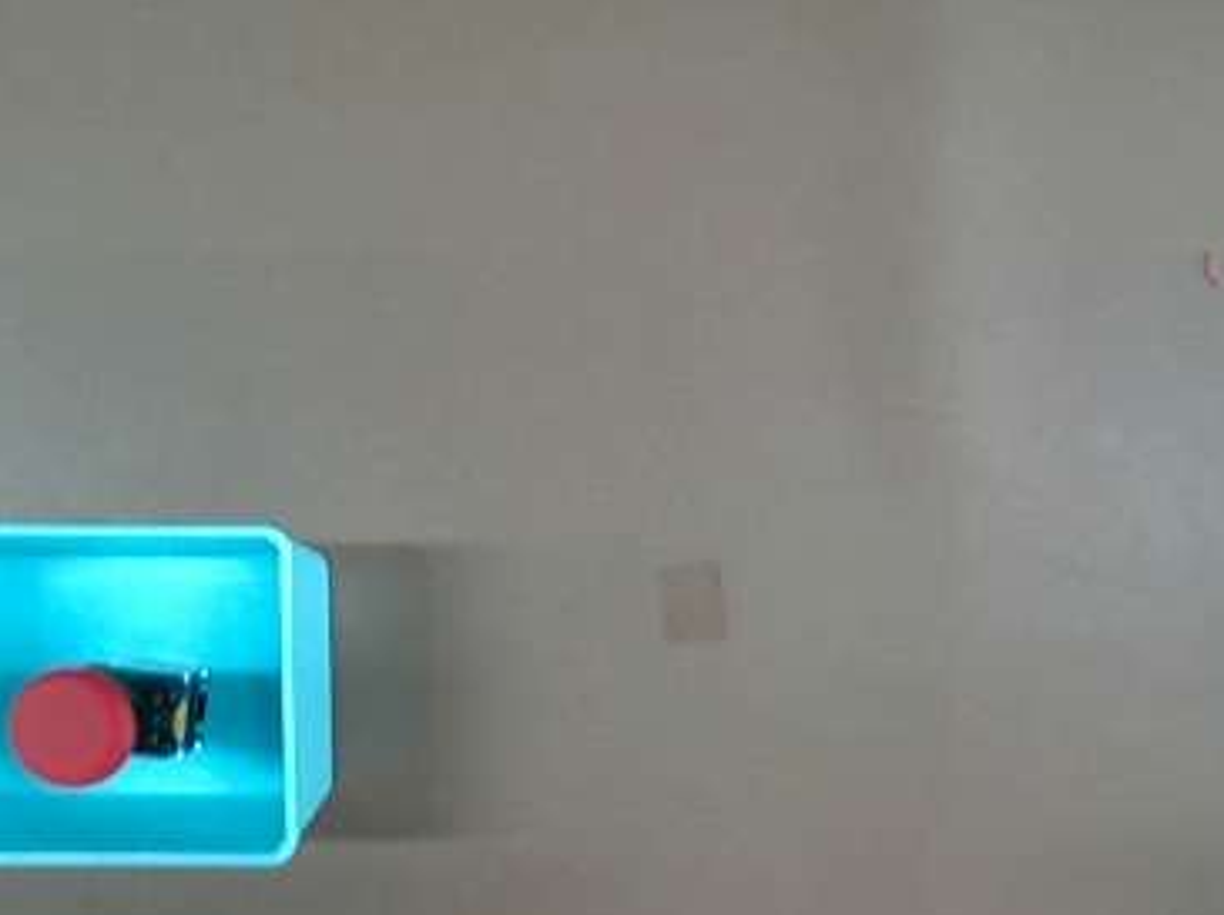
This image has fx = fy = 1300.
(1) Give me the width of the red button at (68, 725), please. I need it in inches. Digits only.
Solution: 1.5
